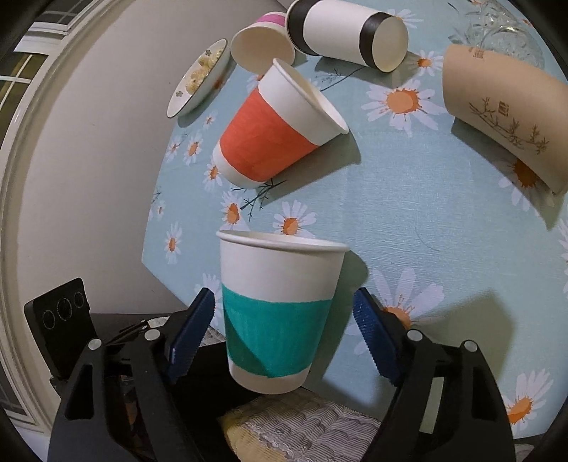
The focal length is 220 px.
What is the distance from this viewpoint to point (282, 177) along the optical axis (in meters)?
0.183

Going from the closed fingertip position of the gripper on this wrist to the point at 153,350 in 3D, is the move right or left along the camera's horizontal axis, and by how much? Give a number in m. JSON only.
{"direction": "left", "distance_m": 0.049}

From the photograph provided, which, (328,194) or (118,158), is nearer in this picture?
(328,194)

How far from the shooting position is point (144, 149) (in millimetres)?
579

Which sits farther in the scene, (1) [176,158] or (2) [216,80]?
(1) [176,158]

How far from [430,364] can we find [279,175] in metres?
0.174

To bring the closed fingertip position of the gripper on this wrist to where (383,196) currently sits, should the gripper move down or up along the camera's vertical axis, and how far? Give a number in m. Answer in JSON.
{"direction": "up", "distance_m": 0.062}

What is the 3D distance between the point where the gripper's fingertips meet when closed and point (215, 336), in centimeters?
58.2

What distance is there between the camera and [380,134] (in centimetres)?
13.2

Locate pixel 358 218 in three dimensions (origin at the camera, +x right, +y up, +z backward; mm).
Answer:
(50, 12, -137)

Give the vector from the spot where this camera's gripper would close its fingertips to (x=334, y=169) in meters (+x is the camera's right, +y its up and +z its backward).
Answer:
(0.038, 0.086, -0.023)

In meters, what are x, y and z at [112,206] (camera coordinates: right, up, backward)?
(-0.533, 0.093, -0.530)

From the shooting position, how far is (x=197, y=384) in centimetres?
27.9

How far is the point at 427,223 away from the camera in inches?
4.23

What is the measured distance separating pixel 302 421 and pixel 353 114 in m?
0.476

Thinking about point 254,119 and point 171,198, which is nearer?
point 254,119

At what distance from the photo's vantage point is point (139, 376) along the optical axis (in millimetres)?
48

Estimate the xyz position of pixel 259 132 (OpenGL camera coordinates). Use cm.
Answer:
(-1.4, 6.7, -13.0)

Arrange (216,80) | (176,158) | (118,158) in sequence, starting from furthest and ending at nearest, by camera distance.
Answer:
1. (118,158)
2. (176,158)
3. (216,80)

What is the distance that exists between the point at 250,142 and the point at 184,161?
0.813 feet

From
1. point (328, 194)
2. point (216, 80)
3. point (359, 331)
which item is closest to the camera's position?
point (359, 331)

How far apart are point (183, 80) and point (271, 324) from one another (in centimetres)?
56.4

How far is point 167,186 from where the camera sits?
36.0 cm

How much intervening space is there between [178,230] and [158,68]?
707mm

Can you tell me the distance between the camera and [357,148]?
14.2cm

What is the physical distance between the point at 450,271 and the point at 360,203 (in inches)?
2.90

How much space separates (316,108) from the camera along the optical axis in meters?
0.108
